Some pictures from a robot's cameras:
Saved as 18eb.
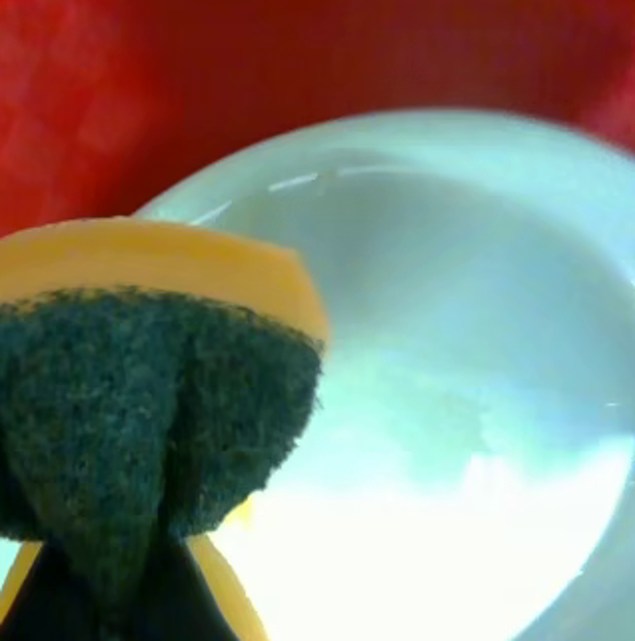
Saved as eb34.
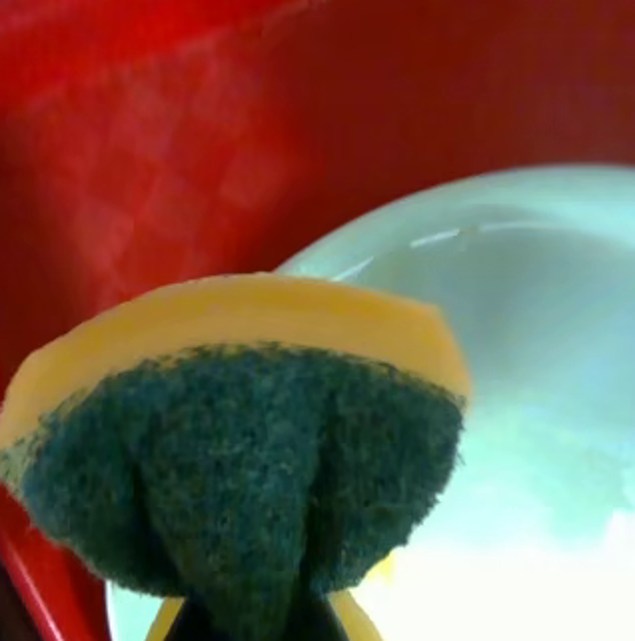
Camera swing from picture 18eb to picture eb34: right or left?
left
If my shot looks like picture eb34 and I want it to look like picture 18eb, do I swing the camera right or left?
right
